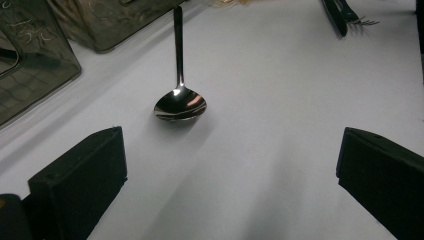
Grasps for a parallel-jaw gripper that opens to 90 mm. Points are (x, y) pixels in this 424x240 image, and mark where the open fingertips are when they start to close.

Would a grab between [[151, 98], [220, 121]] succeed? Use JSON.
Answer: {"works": true}

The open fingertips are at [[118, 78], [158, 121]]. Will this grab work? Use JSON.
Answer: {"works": false, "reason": "finger_hits_object"}

